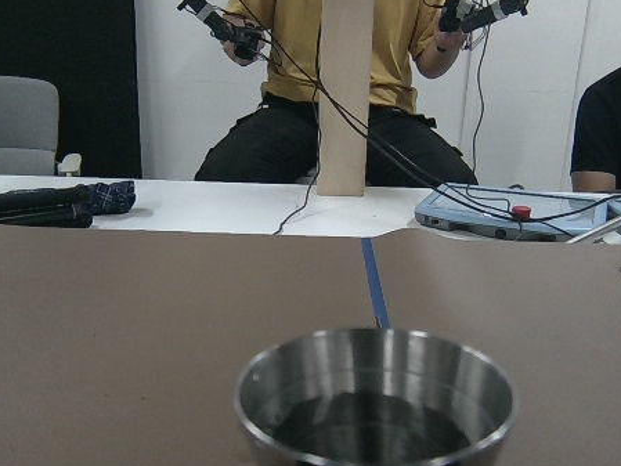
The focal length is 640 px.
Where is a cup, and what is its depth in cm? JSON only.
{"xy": [375, 451], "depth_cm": 12.8}
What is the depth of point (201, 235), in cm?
65.9
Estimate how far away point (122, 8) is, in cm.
223.7
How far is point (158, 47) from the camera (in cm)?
237.9
